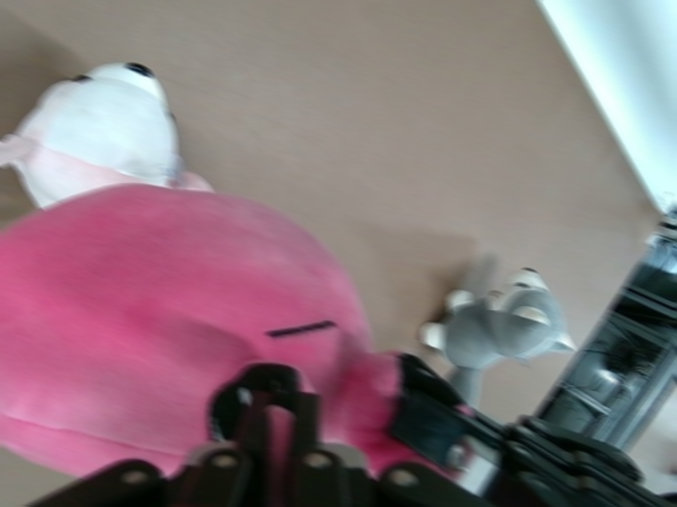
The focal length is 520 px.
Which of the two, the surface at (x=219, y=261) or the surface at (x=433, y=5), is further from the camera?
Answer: the surface at (x=433, y=5)
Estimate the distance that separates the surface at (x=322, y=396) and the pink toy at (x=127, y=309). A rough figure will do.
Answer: approximately 3 inches
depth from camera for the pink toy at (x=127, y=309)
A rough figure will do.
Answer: approximately 7 inches
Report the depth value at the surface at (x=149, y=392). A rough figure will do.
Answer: approximately 7 inches
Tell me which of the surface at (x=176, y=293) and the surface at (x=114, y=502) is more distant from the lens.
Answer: the surface at (x=176, y=293)
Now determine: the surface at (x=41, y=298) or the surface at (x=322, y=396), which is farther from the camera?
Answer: the surface at (x=322, y=396)
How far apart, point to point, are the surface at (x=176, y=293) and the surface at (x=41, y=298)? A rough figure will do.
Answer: approximately 2 inches
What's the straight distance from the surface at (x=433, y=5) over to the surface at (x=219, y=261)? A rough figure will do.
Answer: approximately 21 inches
